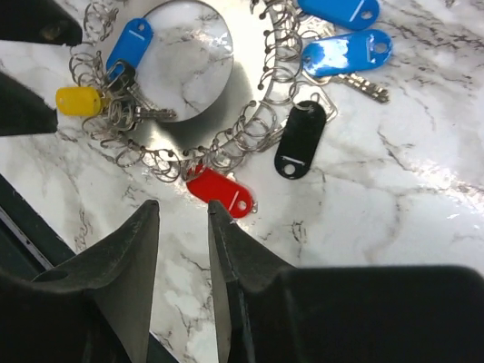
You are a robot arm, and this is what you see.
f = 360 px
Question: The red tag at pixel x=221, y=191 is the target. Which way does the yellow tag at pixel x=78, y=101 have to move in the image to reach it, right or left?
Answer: right

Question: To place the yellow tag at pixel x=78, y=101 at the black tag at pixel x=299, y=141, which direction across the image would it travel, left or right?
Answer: right

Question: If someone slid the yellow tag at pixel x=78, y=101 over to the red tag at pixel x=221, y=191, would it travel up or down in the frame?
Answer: down

